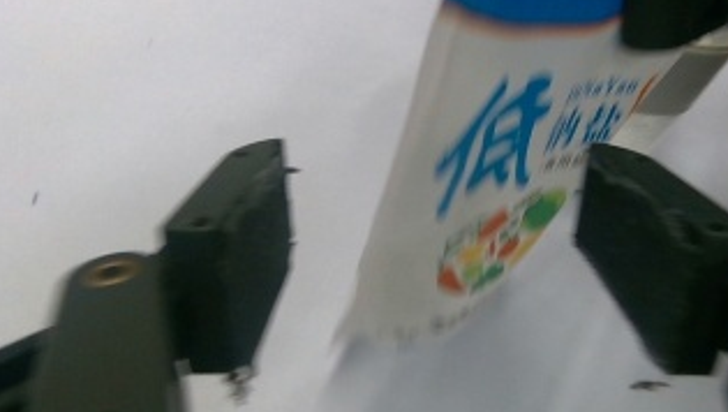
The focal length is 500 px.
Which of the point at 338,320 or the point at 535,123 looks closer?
the point at 535,123

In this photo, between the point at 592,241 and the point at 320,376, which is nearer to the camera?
the point at 592,241

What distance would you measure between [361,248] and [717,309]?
175 millimetres

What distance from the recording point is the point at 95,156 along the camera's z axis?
25.7cm

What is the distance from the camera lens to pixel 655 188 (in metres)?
0.08

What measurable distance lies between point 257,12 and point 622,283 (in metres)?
0.29

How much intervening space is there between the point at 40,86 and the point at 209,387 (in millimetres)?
191

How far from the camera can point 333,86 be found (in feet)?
0.96

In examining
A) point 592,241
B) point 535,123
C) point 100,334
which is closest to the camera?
point 100,334

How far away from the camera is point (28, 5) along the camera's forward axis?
312 millimetres

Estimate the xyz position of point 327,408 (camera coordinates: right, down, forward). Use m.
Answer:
(-0.014, 0.080, 0.202)

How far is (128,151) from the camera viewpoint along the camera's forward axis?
26.0cm

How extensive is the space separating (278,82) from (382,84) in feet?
0.20

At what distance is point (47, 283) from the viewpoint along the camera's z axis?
222 millimetres

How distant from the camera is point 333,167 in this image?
0.864ft

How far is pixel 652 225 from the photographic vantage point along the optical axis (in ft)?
0.26

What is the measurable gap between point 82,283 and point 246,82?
0.760 ft

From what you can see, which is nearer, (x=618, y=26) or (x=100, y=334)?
(x=100, y=334)

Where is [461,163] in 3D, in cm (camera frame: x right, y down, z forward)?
(2.4, -1.1, 12.1)

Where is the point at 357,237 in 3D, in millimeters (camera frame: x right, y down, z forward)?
(-3, 15, 243)

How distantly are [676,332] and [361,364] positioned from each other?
5.96 inches

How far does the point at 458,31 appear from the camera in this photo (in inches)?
3.88

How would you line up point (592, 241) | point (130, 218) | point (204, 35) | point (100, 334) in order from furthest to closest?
point (204, 35)
point (130, 218)
point (592, 241)
point (100, 334)
